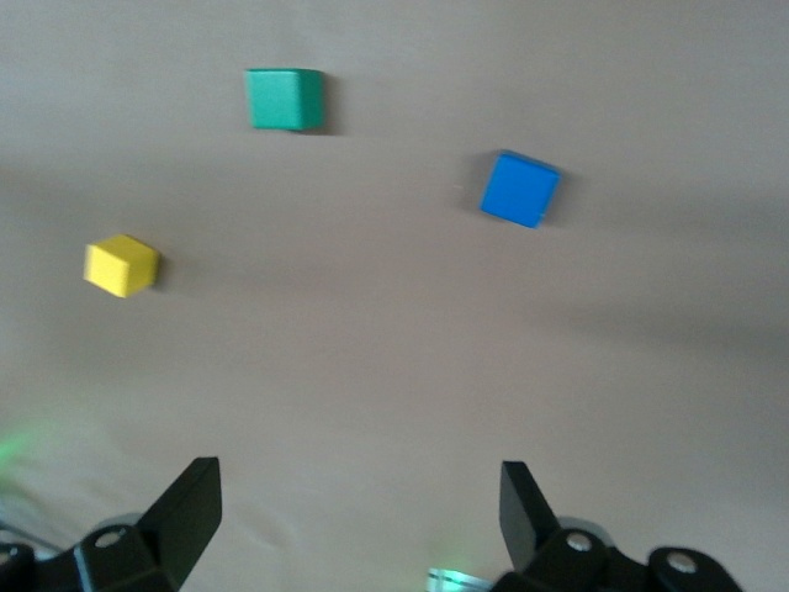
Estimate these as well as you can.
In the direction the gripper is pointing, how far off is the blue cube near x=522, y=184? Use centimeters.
24.2cm more.
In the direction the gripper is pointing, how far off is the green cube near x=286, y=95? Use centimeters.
26.9cm more.
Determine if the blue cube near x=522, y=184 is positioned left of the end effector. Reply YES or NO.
NO
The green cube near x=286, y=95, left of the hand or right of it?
Left, no doubt.
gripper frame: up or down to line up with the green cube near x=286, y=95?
Move up.
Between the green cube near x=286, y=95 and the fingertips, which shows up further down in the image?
The fingertips are further down in the image.
